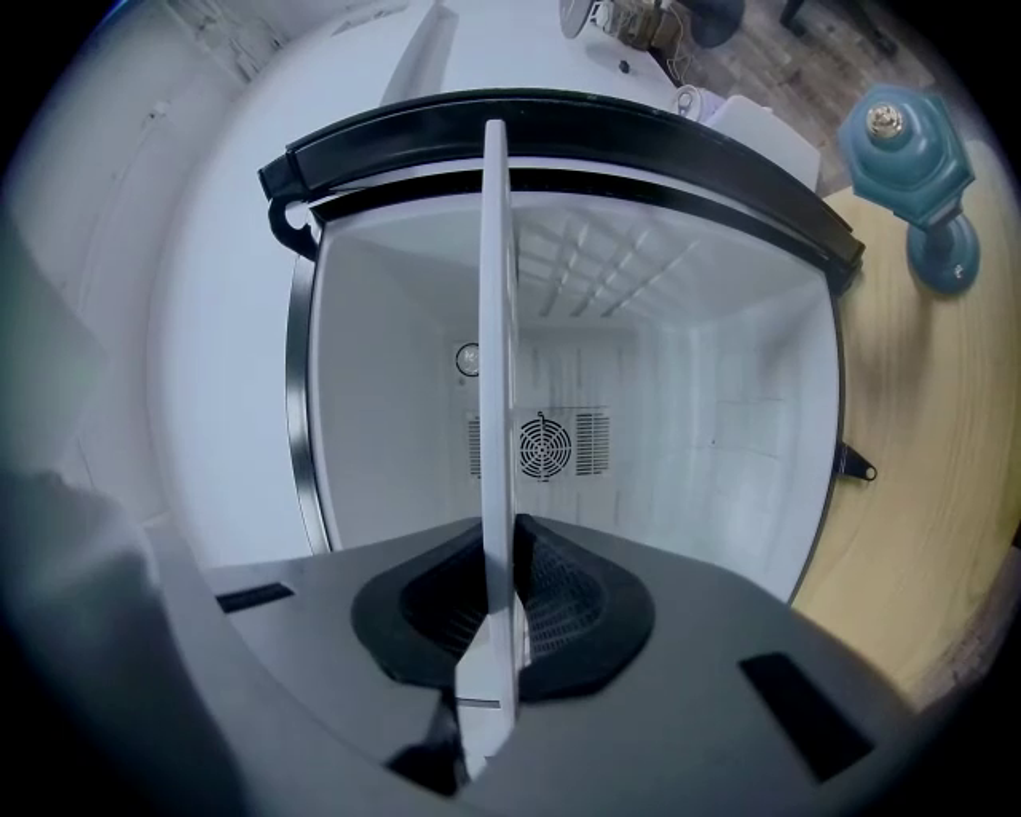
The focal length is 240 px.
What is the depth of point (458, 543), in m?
0.078
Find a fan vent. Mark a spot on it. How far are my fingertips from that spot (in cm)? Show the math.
Where the fingertips would meet: pixel (497, 518), depth ≈ 10.7 cm
Fan vent: pixel (544, 438), depth ≈ 30.5 cm
Ahead = object depth - fingertip depth = 30.5 - 10.7 = 19.8 cm
Right of the fingertips ≈ 4.9 cm
Down from the fingertips ≈ -1.1 cm
Distance = sqrt(ahead^2 + right^2 + down^2) = sqrt(19.8^2 + 4.9^2 + (-1.1)^2) = 20.4 cm
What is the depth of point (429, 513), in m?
0.236
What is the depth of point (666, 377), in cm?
30.2
